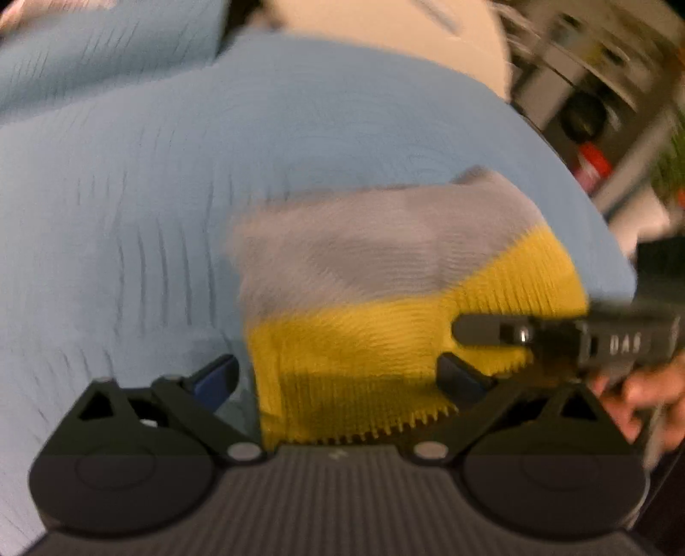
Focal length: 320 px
Give the pixel coordinates of a light blue bed sheet. Answer in JSON.
Answer: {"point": [171, 171]}
how far away is the spot at [133, 321] from the camera in this shot
[centimeters] Answer in JSON.
Answer: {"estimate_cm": 16.9}
The spot at [204, 118] further away than the spot at [482, 330]? Answer in JSON.
Answer: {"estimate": true}
